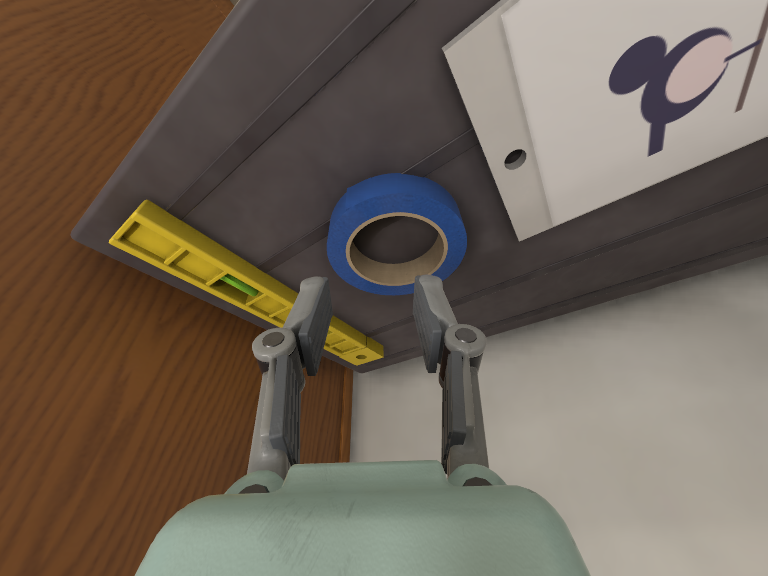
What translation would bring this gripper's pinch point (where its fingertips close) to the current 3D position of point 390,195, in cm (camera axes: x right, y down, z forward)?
(1.0, -7.2, 4.4)

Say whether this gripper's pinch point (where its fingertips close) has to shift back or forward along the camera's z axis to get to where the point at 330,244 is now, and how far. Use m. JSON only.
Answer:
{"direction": "forward", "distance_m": 0.077}

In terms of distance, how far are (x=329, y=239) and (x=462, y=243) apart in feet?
0.339

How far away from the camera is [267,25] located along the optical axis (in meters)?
0.133

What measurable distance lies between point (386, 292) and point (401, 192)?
107 millimetres

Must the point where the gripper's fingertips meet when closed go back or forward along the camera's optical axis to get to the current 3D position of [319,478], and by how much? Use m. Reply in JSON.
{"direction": "back", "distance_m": 0.082}

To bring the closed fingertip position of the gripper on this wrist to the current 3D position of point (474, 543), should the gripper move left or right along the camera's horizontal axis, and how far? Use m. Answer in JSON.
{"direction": "right", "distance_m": 0.020}

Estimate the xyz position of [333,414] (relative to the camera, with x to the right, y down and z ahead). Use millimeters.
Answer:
(-85, 214, 463)

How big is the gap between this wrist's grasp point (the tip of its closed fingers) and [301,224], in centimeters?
12.8

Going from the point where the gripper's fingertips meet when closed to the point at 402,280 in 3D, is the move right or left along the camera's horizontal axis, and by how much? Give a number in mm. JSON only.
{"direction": "right", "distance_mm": 23}

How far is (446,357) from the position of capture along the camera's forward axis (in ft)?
0.338

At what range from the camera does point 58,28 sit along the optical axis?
328mm

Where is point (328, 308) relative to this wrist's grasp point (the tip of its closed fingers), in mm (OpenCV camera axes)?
(-22, -1, 4)

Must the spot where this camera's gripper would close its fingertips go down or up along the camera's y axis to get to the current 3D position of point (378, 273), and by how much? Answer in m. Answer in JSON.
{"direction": "up", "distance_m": 0.025}

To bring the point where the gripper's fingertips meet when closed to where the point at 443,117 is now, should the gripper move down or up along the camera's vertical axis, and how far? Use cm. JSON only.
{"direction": "up", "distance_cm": 11.5}

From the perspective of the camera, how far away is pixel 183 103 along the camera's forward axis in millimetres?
157

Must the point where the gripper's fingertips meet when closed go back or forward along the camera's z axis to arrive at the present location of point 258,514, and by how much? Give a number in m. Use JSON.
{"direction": "back", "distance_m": 0.090}

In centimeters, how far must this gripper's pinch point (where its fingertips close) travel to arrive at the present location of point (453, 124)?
12.7

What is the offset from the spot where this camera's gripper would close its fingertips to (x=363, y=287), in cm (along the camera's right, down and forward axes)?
(-1.3, -1.2, 12.0)

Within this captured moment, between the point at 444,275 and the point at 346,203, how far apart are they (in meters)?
0.108
